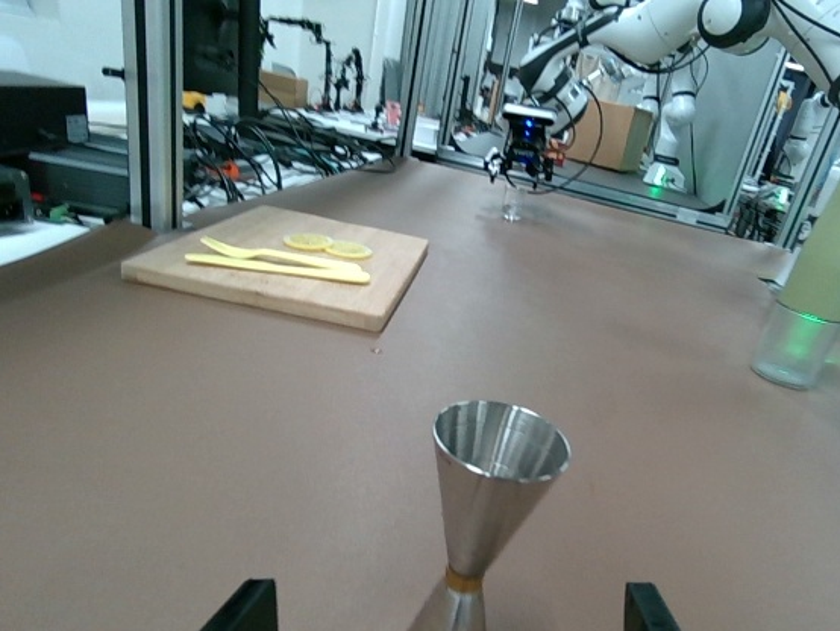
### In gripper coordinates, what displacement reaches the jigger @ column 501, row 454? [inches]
right 0.6 inches, up 1.1 inches and forward 2.0 inches

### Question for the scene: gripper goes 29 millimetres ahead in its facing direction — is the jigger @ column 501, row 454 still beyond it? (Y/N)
Y

